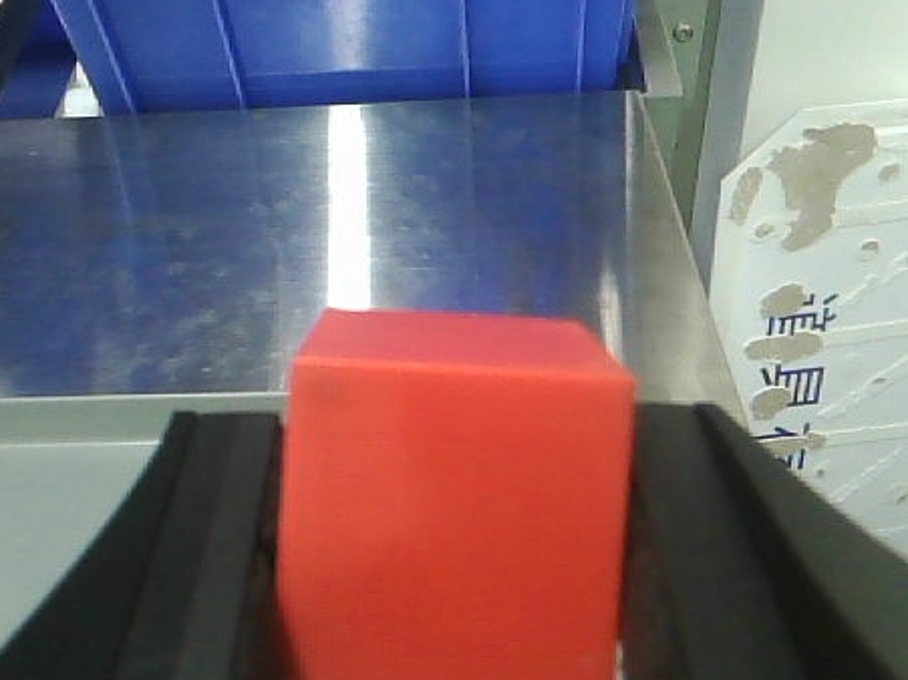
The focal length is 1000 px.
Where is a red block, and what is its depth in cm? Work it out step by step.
Location: (458, 449)
Edge pixels: (283, 497), (624, 519)
Apparent size = √((624 - 283)² + (519 - 497)²) = 342 px
Real size ≈ 3.2 cm
Distance from the camera = focal length · real size / apparent size = 1000 · 3.2 / 342 = 9.4 cm
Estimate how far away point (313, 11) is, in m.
0.56
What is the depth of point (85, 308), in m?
0.46
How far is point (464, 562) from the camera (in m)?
0.09
